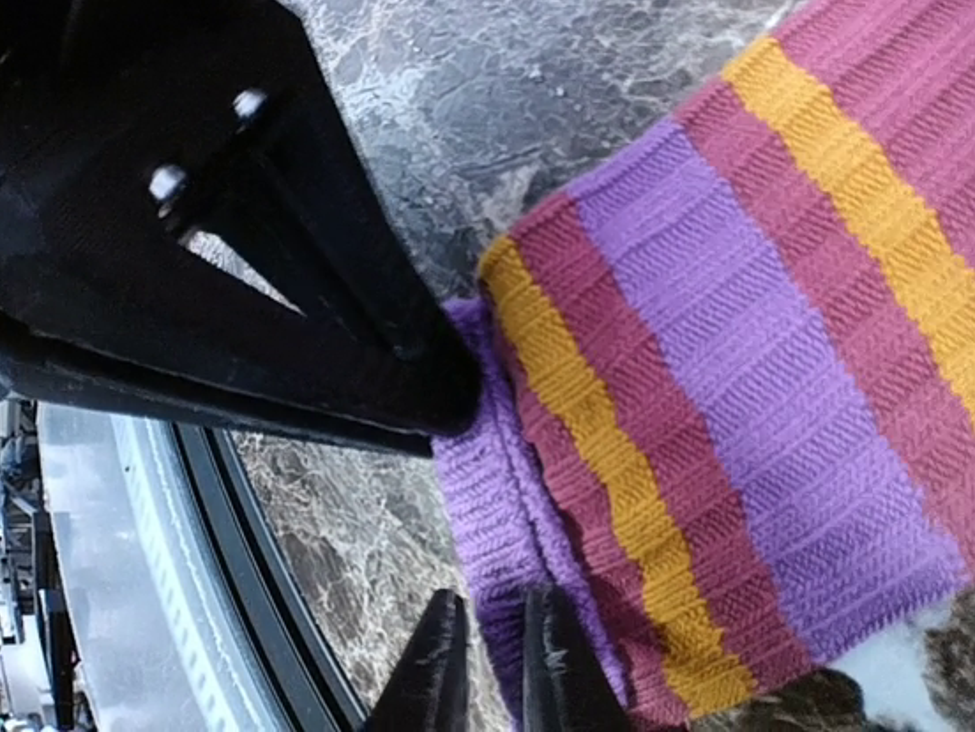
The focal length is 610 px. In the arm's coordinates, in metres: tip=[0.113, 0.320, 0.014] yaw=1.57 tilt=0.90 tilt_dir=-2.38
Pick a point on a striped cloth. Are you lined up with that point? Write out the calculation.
Striped cloth: at (778, 418)
Where the gripper would land if lowered vertically: (497, 615)
Offset right in the image ~ 0.045 m
Offset up in the image ~ 0.034 m
Image right, in the arm's axes = (cos(yaw), sin(yaw)) = (cos(1.57), sin(1.57)) = (0.001, 1.000)
Image up, in the arm's axes = (-sin(yaw), cos(yaw)) = (-1.000, 0.001)
Move = offset right * image right + offset up * image up = 0.045 * (0.001, 1.000) + 0.034 * (-1.000, 0.001) = (-0.034, 0.045) m
Goal = tip + move = (0.113, 0.320) + (-0.034, 0.045) = (0.079, 0.365) m
Length of the move = sqrt((-0.034)**2 + 0.045**2) = 0.056 m
Lined up (within 0.02 m)? 0.056 >= 0.02, so no
